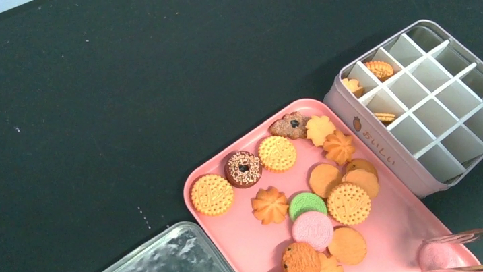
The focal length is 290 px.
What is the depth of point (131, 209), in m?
0.332
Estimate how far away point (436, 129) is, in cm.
35.7
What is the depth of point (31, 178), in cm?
33.8
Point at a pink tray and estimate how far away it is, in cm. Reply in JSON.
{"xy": [401, 223], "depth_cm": 34.4}
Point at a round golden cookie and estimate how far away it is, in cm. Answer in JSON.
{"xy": [213, 190], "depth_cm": 33.2}
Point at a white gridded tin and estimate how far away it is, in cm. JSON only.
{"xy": [459, 109], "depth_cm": 36.5}
